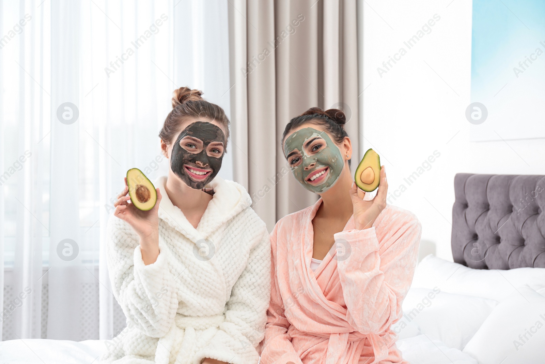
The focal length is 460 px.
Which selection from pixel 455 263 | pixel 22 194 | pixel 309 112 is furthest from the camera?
pixel 22 194

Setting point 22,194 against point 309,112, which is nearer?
point 309,112

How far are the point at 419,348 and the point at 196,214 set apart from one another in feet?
3.14

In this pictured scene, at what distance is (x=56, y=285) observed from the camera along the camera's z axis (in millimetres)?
2857

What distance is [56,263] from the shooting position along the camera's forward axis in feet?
9.39

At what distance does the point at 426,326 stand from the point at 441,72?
134 cm

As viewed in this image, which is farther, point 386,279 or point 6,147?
point 6,147

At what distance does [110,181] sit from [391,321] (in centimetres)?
220

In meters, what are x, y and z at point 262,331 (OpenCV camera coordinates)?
(-0.03, 0.48, 1.48)

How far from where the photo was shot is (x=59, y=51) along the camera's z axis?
9.35 feet

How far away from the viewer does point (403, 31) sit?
2.74 meters

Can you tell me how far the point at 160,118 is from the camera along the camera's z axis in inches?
122

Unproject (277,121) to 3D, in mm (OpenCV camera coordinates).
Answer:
(37, -449, 3389)

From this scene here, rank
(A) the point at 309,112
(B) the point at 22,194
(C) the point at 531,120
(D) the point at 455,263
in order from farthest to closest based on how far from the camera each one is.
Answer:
(B) the point at 22,194 → (D) the point at 455,263 → (C) the point at 531,120 → (A) the point at 309,112

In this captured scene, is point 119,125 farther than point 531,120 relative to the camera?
Yes

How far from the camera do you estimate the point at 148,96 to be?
3.08 meters

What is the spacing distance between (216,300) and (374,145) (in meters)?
2.05

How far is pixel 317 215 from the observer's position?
1.65 meters

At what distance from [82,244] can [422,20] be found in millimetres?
2476

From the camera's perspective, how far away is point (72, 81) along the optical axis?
287 cm

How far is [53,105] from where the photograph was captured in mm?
2850

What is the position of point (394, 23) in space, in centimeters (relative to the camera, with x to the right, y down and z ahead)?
(76, -99, 286)

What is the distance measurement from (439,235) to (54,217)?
231cm
